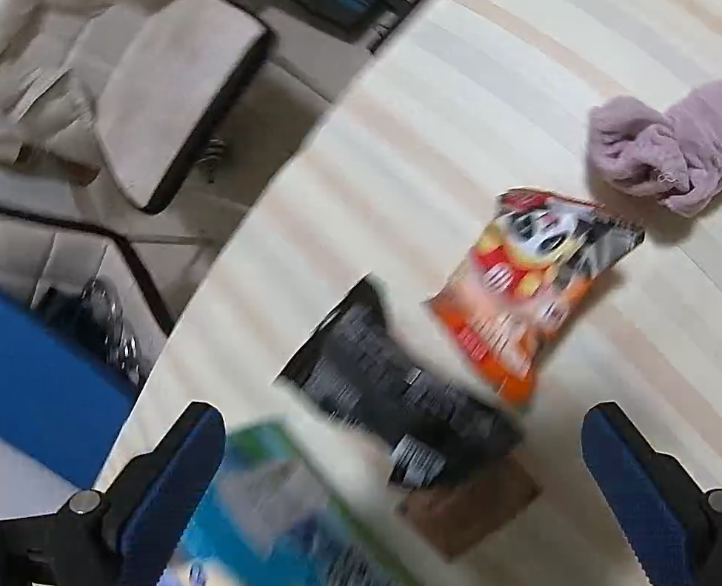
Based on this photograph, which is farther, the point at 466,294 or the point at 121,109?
the point at 121,109

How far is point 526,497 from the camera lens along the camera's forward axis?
0.683 feet

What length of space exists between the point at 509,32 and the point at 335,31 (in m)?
1.074

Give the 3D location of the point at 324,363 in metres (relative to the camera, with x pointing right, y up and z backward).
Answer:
(-0.020, -0.038, -0.240)

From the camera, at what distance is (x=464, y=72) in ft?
0.733

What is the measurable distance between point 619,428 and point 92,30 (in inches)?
46.11

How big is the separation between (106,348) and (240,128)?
74.2cm

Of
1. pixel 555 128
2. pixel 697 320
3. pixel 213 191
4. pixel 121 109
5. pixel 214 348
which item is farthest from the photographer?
pixel 213 191

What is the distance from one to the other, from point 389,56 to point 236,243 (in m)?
0.152

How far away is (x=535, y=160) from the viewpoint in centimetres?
20.8

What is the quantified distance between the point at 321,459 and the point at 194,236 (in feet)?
3.779

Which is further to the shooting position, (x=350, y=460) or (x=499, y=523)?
(x=350, y=460)

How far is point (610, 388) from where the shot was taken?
0.192 meters

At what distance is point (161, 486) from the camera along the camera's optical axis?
7.9 cm

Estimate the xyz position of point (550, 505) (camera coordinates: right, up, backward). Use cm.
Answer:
(9.6, -11.3, -20.2)

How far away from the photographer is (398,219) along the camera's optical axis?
24.0 cm

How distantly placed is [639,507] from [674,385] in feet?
0.462

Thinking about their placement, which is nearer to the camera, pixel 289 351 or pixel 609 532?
pixel 609 532

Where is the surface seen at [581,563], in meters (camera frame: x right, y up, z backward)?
(0.115, -0.150, -0.192)

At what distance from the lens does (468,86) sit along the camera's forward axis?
0.223m

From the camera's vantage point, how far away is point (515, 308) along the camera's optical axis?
0.182 metres

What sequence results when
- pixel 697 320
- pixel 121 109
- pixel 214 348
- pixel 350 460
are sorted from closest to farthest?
1. pixel 697 320
2. pixel 350 460
3. pixel 214 348
4. pixel 121 109

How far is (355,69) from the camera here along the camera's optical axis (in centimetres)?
107.6
